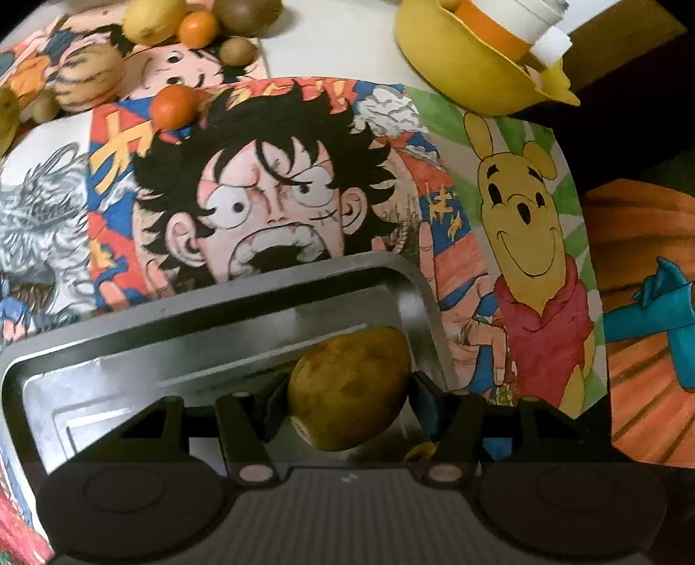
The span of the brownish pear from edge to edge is 0.054m.
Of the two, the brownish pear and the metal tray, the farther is the metal tray.
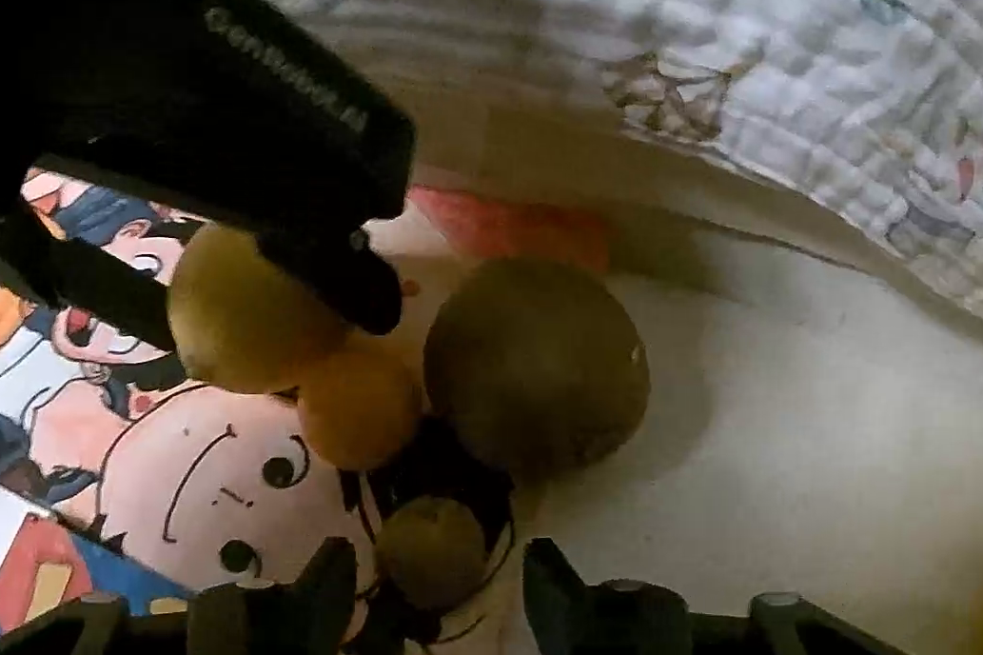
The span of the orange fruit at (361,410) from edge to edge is 0.034m.
